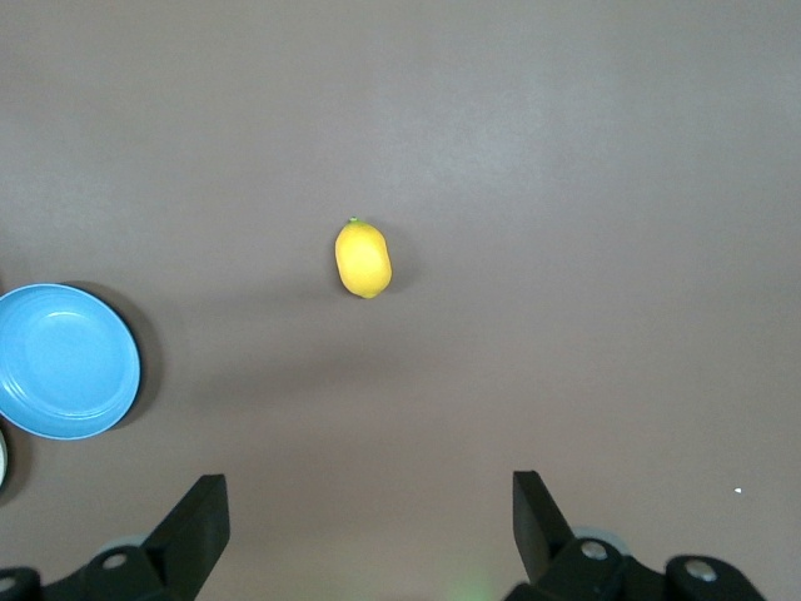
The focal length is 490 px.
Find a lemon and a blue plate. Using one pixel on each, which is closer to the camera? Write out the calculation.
Lemon: at (362, 257), depth ≈ 53.4 cm
Blue plate: at (63, 362), depth ≈ 59.9 cm
Compare the depths: 53.4 < 59.9
Answer: lemon
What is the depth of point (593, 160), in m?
0.568
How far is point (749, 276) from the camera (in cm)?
59.5
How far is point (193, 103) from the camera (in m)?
0.553
